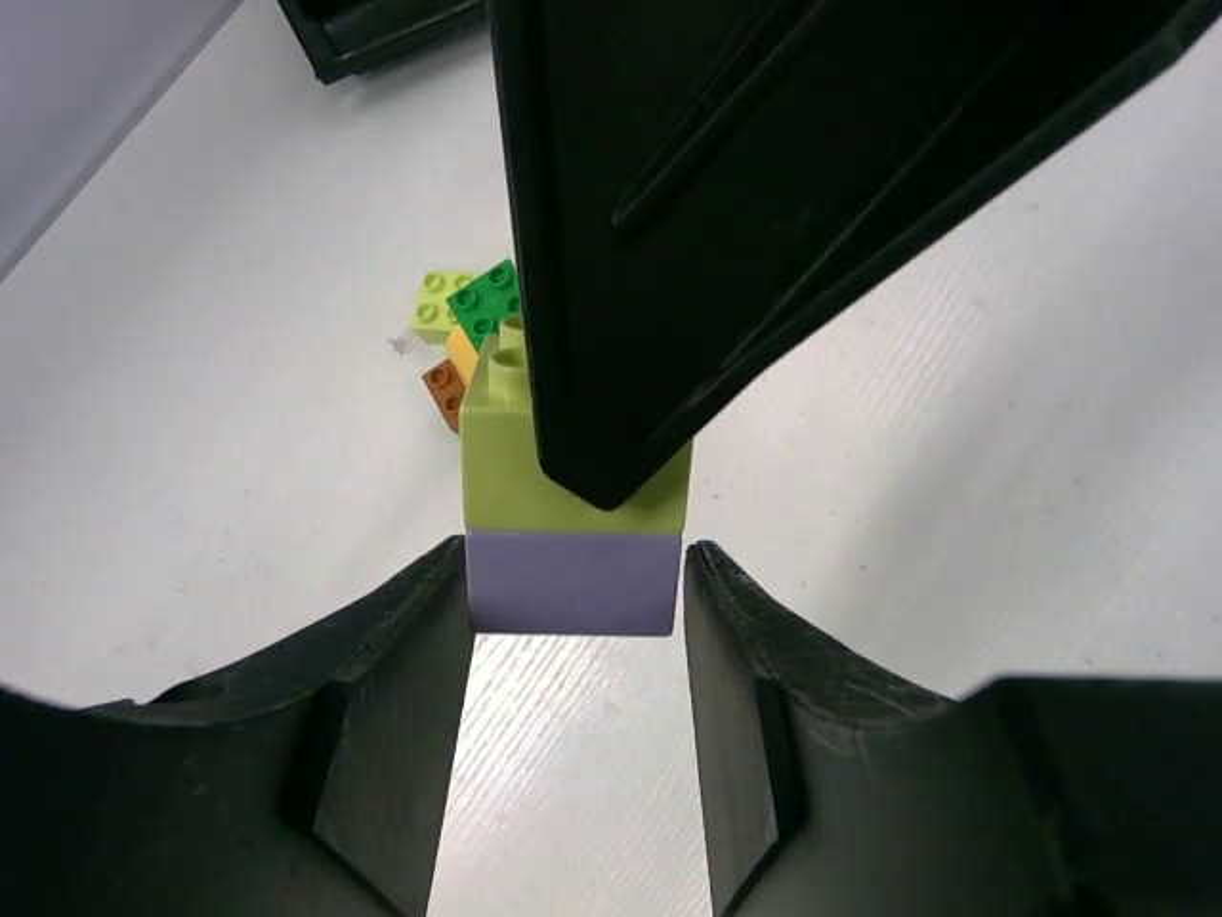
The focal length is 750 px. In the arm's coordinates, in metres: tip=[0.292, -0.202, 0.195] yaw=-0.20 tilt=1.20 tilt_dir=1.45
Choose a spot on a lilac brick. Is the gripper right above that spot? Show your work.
Lilac brick: at (573, 585)
Where the gripper would land: (575, 555)
Gap right in the image ≈ 0.006 m
Gap up in the image ≈ -0.011 m
Image right, in the arm's axes = (cos(yaw), sin(yaw)) = (cos(-0.20), sin(-0.20)) = (0.980, -0.199)
Image up, in the arm's axes = (-sin(yaw), cos(yaw)) = (0.199, 0.980)
Move = gap right × image right + gap up × image up = 0.006 × (0.980, -0.199) + (-0.011) × (0.199, 0.980) = (0.004, -0.012) m
New position = tip + move = (0.292, -0.202) + (0.004, -0.012) = (0.296, -0.214) m
Distance to move = √(0.004² + (-0.012)²) = 0.013 m
Lined up (within 0.02 m)? 0.013 < 0.02, so yes
